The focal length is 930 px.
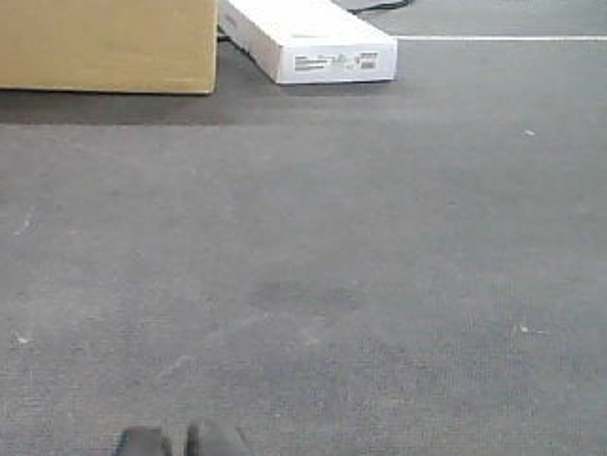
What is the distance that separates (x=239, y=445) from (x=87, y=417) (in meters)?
0.34

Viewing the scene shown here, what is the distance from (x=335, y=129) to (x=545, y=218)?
0.27m

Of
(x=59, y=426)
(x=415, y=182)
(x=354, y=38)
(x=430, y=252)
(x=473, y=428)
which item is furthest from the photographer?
(x=354, y=38)

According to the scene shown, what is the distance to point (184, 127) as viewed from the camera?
0.90m

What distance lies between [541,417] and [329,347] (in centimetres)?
11.3

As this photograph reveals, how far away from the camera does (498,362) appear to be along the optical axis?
0.51 m

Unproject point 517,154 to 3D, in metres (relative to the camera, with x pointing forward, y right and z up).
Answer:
(0.872, 0.188, 0.065)

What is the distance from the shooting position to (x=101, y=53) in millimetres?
991

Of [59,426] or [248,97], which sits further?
[248,97]

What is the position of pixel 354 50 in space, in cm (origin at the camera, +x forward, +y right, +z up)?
(109.4, 5.7, 20.3)

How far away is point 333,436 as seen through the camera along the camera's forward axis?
437mm

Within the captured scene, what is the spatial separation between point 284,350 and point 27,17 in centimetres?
61.2

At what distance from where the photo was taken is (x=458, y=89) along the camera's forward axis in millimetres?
1096

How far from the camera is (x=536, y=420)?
46.2 centimetres

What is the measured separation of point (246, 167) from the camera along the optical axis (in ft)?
2.63

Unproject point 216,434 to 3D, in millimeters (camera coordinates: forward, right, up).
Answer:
(115, -11, -26)

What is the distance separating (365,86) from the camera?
3.592 ft

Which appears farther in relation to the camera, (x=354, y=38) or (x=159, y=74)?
(x=354, y=38)

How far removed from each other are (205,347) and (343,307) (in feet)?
0.32

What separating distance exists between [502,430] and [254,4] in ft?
3.09

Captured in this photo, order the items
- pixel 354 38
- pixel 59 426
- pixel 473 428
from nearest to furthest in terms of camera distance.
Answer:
pixel 59 426 < pixel 473 428 < pixel 354 38

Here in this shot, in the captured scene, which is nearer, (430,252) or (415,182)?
(430,252)

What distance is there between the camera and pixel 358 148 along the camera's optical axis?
2.845ft
